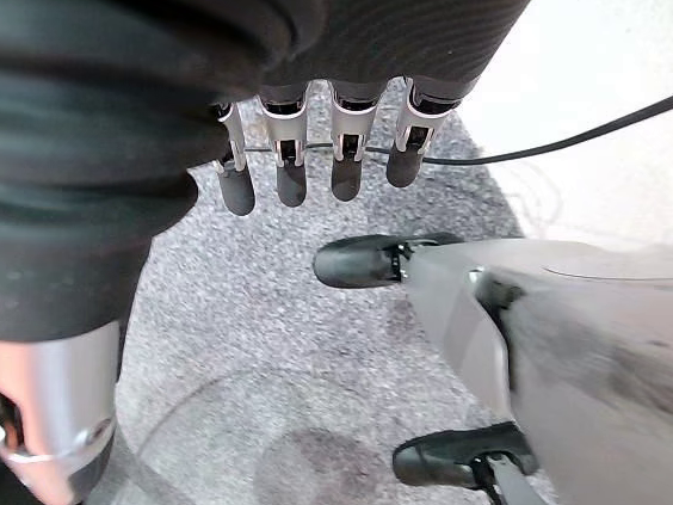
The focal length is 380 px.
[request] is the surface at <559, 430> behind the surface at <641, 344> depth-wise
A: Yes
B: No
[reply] A
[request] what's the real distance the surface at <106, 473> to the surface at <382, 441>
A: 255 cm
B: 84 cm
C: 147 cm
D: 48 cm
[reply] D
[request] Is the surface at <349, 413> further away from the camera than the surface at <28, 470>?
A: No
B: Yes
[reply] B
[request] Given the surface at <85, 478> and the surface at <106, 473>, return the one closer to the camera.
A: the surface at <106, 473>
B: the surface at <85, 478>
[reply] B
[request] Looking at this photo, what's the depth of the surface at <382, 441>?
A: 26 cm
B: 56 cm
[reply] B
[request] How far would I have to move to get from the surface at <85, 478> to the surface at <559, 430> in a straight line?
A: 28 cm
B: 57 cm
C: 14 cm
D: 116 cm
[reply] C
